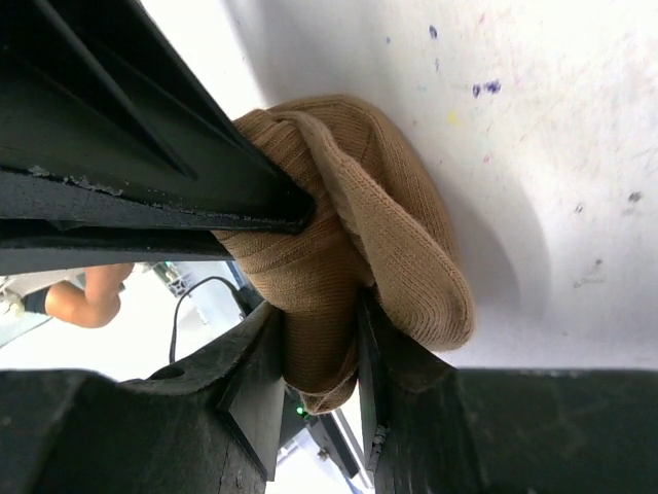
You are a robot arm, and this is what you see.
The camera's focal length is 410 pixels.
Seen from the camera, the spot at pixel (548, 318) lies at a depth of ten centimetres.
The camera sees the spot at pixel (226, 126) at a depth of eleven centimetres.
Of the spot at pixel (271, 261) and the spot at pixel (240, 406), the one farther from the camera is the spot at pixel (271, 261).
The camera is separated from the spot at pixel (114, 111) by nine centimetres.
Of the pair the spot at pixel (224, 359) and the spot at pixel (175, 101), the one farther out is the spot at pixel (175, 101).
A straight line from the spot at pixel (548, 318) to the spot at pixel (114, 111) would be eleven centimetres long.
